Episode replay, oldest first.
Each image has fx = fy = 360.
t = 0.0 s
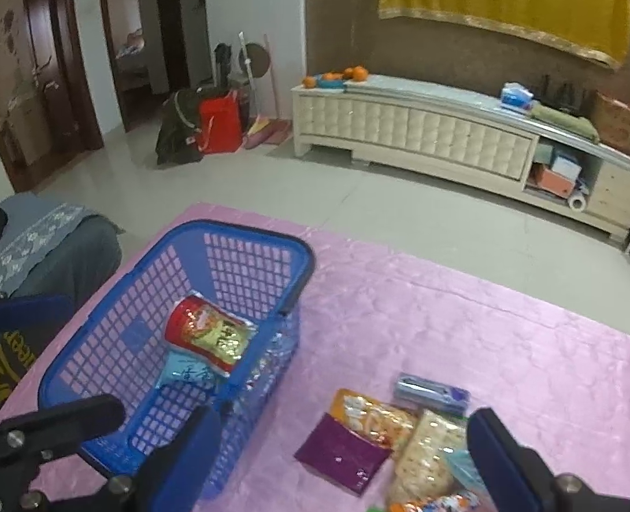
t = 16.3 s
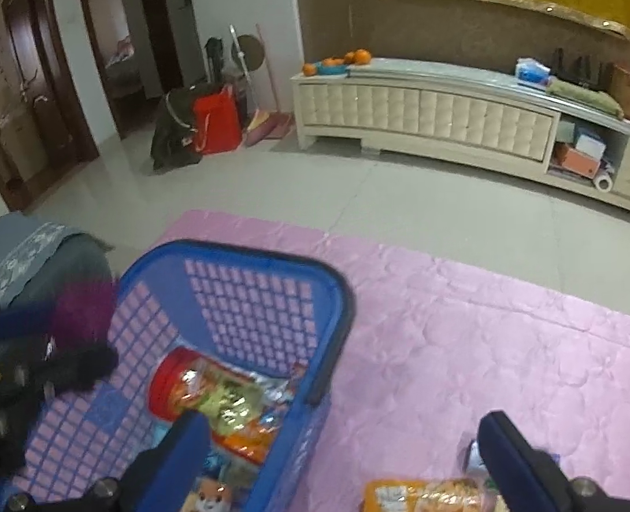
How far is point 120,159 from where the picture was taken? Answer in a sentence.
Point 120,159 has a depth from the camera of 2.119 meters.
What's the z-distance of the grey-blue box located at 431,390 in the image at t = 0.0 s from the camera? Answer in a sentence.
The distance between the camera and the grey-blue box located at 431,390 in the image at t = 0.0 s comes out to 0.319 meters.
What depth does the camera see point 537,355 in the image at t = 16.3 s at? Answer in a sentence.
The camera sees point 537,355 in the image at t = 16.3 s at a depth of 0.278 meters.
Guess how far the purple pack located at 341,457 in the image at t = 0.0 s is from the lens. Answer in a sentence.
The estimated depth of the purple pack located at 341,457 in the image at t = 0.0 s from the camera is 0.282 meters.
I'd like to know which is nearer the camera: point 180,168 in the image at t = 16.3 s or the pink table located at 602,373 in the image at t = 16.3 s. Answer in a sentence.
Between point 180,168 in the image at t = 16.3 s and the pink table located at 602,373 in the image at t = 16.3 s, the one more in the foreground is the pink table located at 602,373 in the image at t = 16.3 s.
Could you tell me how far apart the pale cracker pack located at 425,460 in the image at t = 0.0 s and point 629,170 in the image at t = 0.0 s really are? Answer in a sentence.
The Euclidean distance from the pale cracker pack located at 425,460 in the image at t = 0.0 s to point 629,170 in the image at t = 0.0 s measures 1.509 meters.
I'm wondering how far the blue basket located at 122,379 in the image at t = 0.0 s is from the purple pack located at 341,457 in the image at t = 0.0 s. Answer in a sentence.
The real-world distance between the purple pack located at 341,457 in the image at t = 0.0 s and the blue basket located at 122,379 in the image at t = 0.0 s is approximately 0.237 meters.
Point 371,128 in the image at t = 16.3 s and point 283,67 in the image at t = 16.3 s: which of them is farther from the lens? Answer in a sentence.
Of the two, point 371,128 in the image at t = 16.3 s and point 283,67 in the image at t = 16.3 s, the farther is point 283,67 in the image at t = 16.3 s.
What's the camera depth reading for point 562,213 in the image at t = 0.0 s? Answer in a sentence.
Point 562,213 in the image at t = 0.0 s appears at a camera distance of 1.297 meters.
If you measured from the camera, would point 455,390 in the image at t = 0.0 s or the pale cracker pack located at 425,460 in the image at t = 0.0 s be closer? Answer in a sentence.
Looking at point 455,390 in the image at t = 0.0 s and the pale cracker pack located at 425,460 in the image at t = 0.0 s, the camera sits closer to the pale cracker pack located at 425,460 in the image at t = 0.0 s.
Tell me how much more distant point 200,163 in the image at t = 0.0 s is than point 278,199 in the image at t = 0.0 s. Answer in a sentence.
The difference in camera distance, point 200,163 in the image at t = 0.0 s minus point 278,199 in the image at t = 0.0 s, is 0.355 meters.
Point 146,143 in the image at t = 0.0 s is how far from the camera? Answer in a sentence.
The camera is separated from point 146,143 in the image at t = 0.0 s by 2.243 meters.
